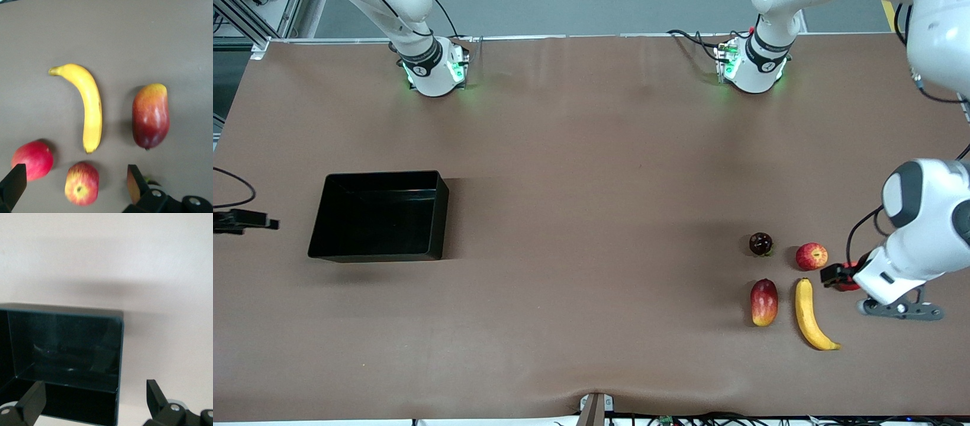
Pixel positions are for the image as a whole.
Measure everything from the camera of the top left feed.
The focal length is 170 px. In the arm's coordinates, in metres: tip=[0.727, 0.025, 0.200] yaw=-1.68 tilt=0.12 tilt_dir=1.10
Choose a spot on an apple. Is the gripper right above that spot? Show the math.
Apple: pixel (82, 183)
Spot straight below the gripper: (92, 137)
Offset right in the image ≈ -0.017 m
Offset up in the image ≈ -0.080 m
Image right, in the arm's axes = (cos(yaw), sin(yaw)) = (cos(-1.68), sin(-1.68)) = (-0.109, -0.994)
Image up, in the arm's axes = (-sin(yaw), cos(yaw)) = (0.994, -0.109)
Move = offset right * image right + offset up * image up = -0.017 * (-0.109, -0.994) + (-0.080) * (0.994, -0.109) = (-0.078, 0.026) m
Target = tip + move = (0.727, 0.025) + (-0.078, 0.026) = (0.649, 0.051) m
Length of the move = sqrt((-0.078)^2 + 0.026^2) = 0.082 m
Lined up (within 0.02 m)? 0.082 >= 0.02, so no
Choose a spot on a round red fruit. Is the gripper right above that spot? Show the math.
Round red fruit: pixel (32, 159)
Spot straight below the gripper: (92, 137)
Offset right in the image ≈ -0.108 m
Offset up in the image ≈ -0.036 m
Image right, in the arm's axes = (cos(yaw), sin(yaw)) = (cos(-1.68), sin(-1.68)) = (-0.109, -0.994)
Image up, in the arm's axes = (-sin(yaw), cos(yaw)) = (0.994, -0.109)
Move = offset right * image right + offset up * image up = -0.108 * (-0.109, -0.994) + (-0.036) * (0.994, -0.109) = (-0.024, 0.111) m
Target = tip + move = (0.727, 0.025) + (-0.024, 0.111) = (0.703, 0.136) m
Length of the move = sqrt((-0.024)^2 + 0.111^2) = 0.114 m
Lined up (within 0.02 m)? 0.114 >= 0.02, so no
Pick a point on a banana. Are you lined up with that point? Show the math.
Banana: pixel (87, 104)
Spot straight below the gripper: (92, 137)
Offset right in the image ≈ -0.008 m
Offset up in the image ≈ 0.064 m
Image right, in the arm's axes = (cos(yaw), sin(yaw)) = (cos(-1.68), sin(-1.68)) = (-0.109, -0.994)
Image up, in the arm's axes = (-sin(yaw), cos(yaw)) = (0.994, -0.109)
Move = offset right * image right + offset up * image up = -0.008 * (-0.109, -0.994) + 0.064 * (0.994, -0.109) = (0.064, 0.001) m
Target = tip + move = (0.727, 0.025) + (0.064, 0.001) = (0.791, 0.026) m
Length of the move = sqrt(0.064^2 + 0.001^2) = 0.064 m
Lined up (within 0.02 m)? 0.064 >= 0.02, so no
